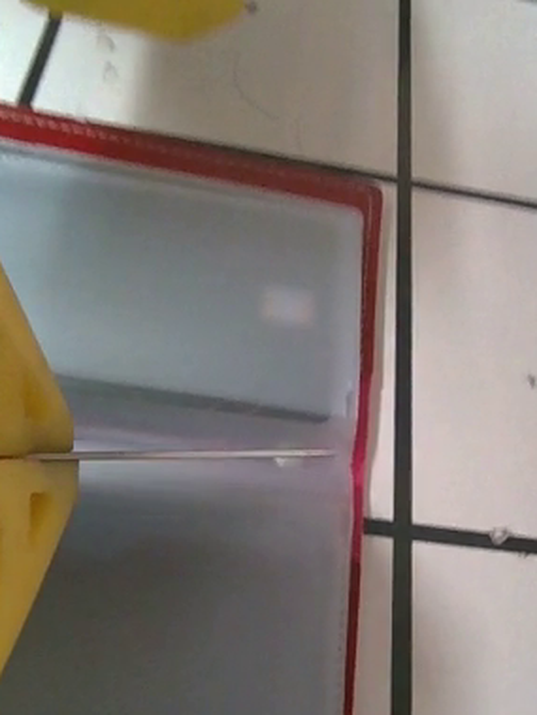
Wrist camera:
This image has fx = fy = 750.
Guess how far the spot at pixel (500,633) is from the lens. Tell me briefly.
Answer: 13.8 cm.
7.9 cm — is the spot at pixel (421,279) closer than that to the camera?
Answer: No
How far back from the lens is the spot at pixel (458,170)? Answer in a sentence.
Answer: Its depth is about 20.9 cm.
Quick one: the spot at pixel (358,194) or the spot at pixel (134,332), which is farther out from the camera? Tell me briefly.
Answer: The spot at pixel (358,194).
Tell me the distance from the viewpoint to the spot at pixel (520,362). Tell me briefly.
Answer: Close to 17.5 cm.
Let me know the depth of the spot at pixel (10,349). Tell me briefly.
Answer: Close to 7.6 cm.
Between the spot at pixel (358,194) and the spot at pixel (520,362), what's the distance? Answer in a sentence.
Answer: It's about 5.8 cm.
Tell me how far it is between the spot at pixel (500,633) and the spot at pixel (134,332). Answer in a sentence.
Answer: I'd say 9.7 cm.
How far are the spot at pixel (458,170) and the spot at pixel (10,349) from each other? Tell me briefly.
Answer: Approximately 16.3 cm.
